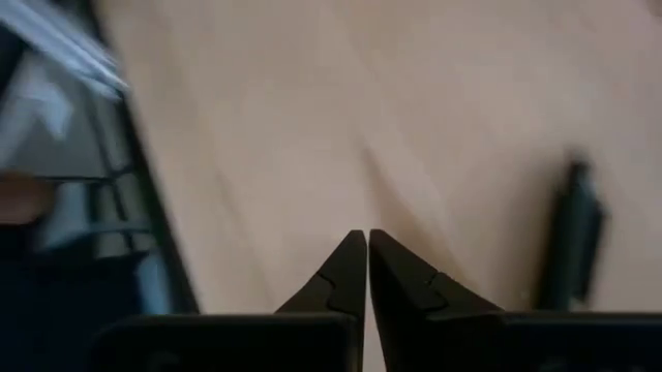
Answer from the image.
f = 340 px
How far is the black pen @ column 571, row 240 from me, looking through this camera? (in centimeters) 9.2
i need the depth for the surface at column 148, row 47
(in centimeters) 19.2
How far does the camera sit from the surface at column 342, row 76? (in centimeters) 12.9
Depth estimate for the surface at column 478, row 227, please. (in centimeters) 10.5
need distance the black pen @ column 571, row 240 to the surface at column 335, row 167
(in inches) 3.2
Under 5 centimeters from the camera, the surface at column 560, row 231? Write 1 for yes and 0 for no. 0
